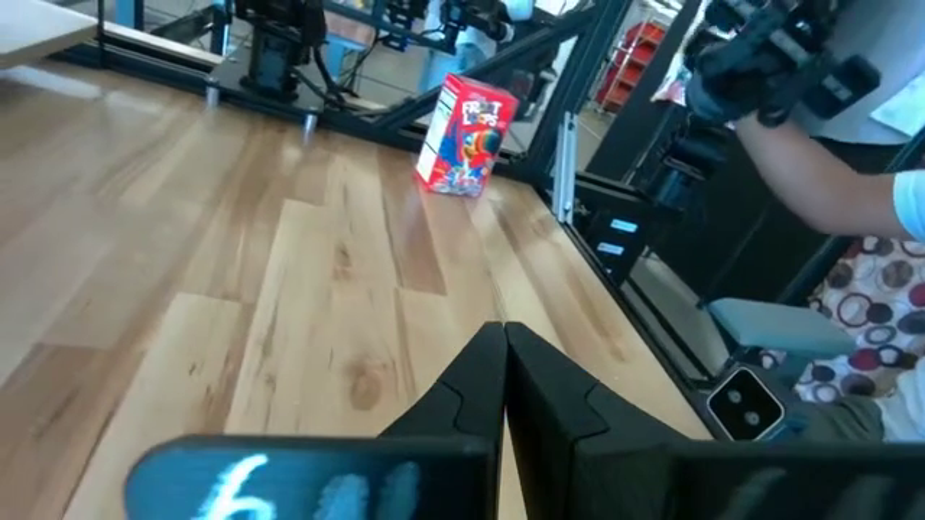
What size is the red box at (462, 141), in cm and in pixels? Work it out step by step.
Real span: about 12.1 cm
Edge pixels: (445, 192), (483, 84)
Apparent span = sqrt((483 - 445)^2 + (192 - 84)^2) = 114 px
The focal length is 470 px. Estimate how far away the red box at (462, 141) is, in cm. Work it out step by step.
Distance = focal length * real span / apparent span = 470 * 12.1 / 114 = 49.9 cm
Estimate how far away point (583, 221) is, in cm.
70.8
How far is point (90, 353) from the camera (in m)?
0.218
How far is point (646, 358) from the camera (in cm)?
39.1
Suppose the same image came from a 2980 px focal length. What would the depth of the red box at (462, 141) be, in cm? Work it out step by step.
Distance = focal length * real span / apparent span = 2980 * 12.1 / 114 = 316.3 cm
